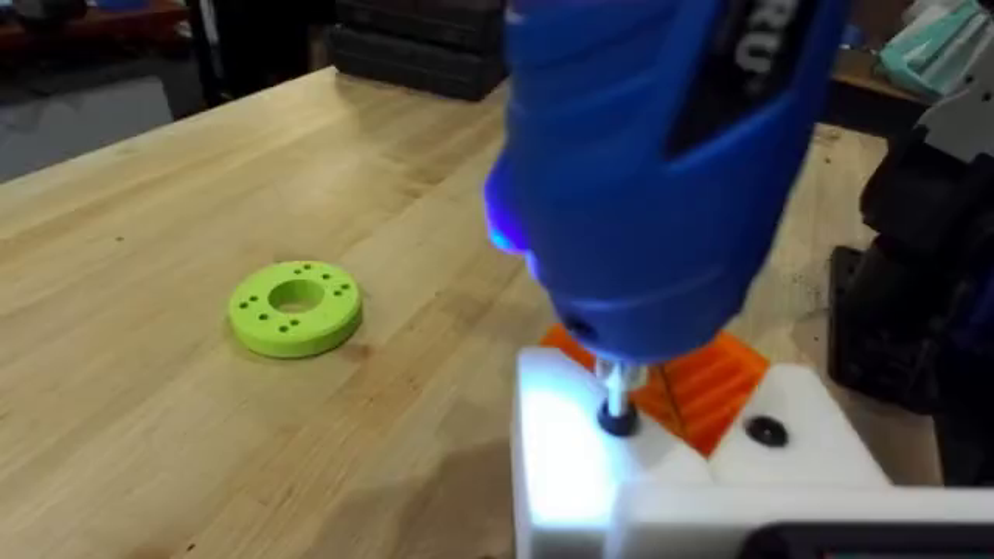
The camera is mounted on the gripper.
- Wider than 4 centimetres? I mean the green disc at <295, 305>. Answer yes or no.
- Yes.
- distance camera the green disc at <295, 305>
- Around 42 centimetres.
